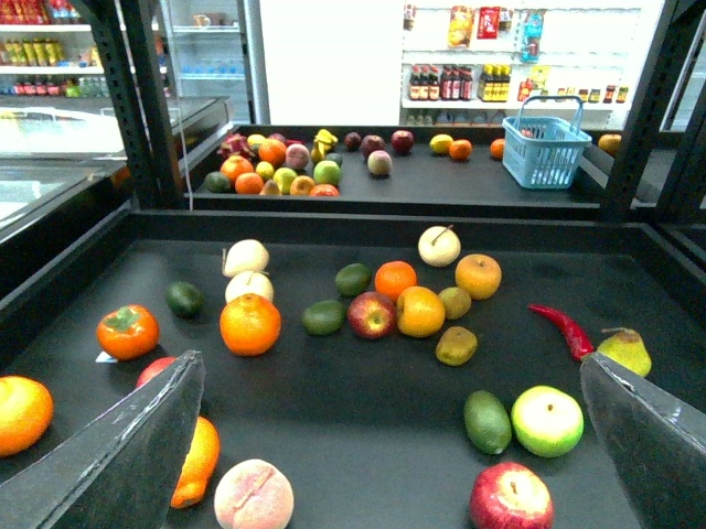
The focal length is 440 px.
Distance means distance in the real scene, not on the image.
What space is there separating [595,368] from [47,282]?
903 millimetres

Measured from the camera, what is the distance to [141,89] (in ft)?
3.25

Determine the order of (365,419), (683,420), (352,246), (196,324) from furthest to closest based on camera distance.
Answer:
(352,246) > (196,324) > (365,419) > (683,420)

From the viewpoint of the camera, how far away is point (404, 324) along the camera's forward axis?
72.4 cm

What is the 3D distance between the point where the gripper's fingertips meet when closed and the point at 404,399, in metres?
0.57

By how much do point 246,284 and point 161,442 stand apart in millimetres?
705

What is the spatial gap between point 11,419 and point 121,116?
0.73m

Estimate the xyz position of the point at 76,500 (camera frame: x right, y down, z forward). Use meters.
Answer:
(-0.039, 0.032, 0.061)

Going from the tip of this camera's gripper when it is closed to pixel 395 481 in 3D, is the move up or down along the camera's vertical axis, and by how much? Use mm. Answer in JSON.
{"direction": "down", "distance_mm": 234}

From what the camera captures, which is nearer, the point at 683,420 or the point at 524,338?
the point at 683,420

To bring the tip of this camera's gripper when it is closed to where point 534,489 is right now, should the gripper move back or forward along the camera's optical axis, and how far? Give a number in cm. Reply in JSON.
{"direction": "forward", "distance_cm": 33.0}

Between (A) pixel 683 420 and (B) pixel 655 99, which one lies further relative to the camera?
(B) pixel 655 99

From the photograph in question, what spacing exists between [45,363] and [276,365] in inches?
14.41

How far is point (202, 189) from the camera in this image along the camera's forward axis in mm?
1306

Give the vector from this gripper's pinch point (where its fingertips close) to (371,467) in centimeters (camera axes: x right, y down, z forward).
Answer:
(1.4, 22.5, 44.5)

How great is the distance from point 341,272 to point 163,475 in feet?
2.52

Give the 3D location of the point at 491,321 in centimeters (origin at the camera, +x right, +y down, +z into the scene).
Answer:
(24.9, 9.3, 79.1)

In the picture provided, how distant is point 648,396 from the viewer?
8.1 cm

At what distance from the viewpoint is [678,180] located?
931 millimetres

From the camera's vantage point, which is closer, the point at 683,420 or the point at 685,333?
the point at 683,420

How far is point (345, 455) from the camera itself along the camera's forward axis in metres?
0.56

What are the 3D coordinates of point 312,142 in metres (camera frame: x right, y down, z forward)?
(-0.156, -0.489, 1.691)

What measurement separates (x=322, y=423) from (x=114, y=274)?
0.59 m

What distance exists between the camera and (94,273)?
2.974 ft

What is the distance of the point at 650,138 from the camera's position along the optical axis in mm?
884

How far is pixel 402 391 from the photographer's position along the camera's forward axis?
0.65 meters

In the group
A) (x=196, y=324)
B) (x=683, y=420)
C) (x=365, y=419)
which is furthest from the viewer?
(x=196, y=324)
